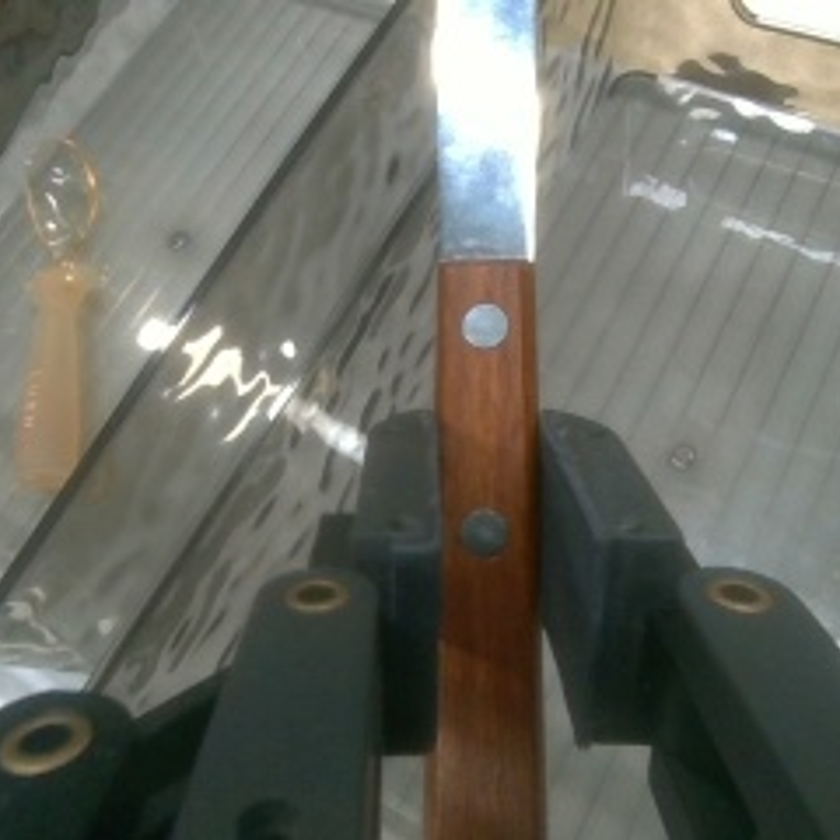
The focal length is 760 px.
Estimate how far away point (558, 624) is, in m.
0.081
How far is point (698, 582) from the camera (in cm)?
6.9
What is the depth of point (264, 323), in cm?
19.3
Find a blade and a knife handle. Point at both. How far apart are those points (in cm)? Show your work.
Blade: pixel (484, 47), depth: about 9.0 cm
Knife handle: pixel (484, 771), depth: about 8.2 cm
Difference across the image: about 8.2 cm
Depth difference = 9.0 - 8.2 = 0.8 cm
Distance = sqrt(difference across the image^2 + depth difference^2) = sqrt(8.2^2 + 0.8^2) = 8.2 cm
